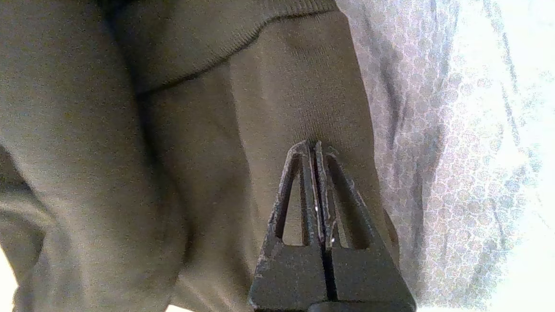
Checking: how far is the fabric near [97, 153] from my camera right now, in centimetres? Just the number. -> 14.1
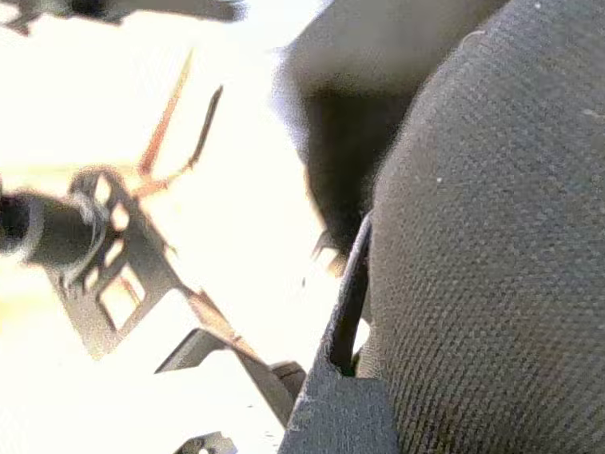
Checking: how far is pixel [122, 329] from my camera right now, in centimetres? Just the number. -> 62.5
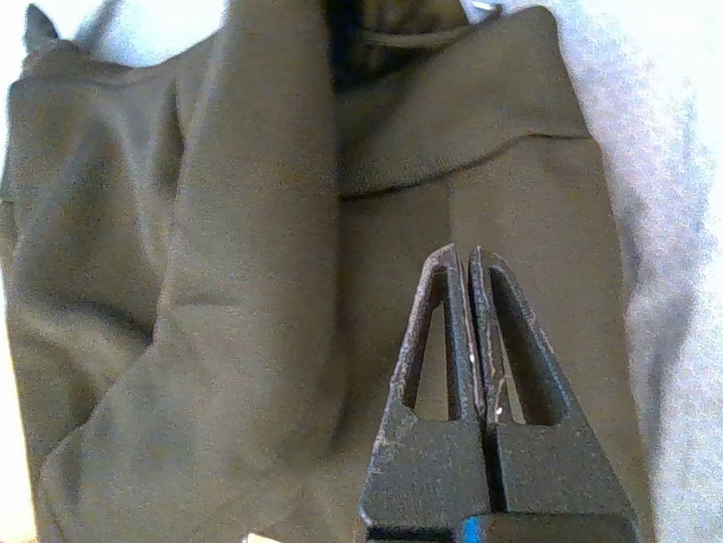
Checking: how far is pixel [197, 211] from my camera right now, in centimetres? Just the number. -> 18.6
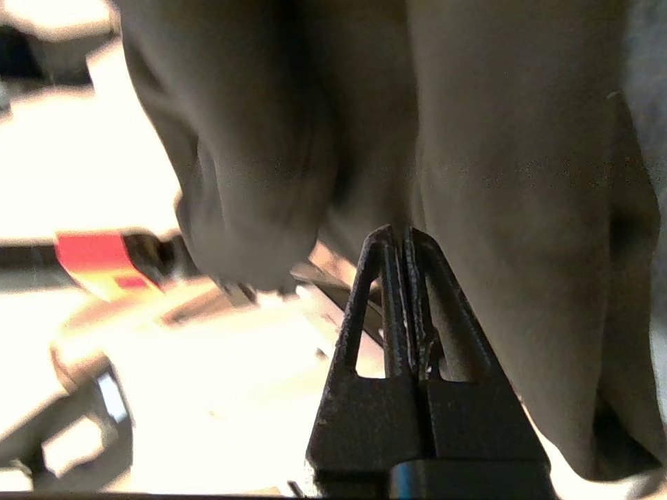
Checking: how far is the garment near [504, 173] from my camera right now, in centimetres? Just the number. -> 11.9
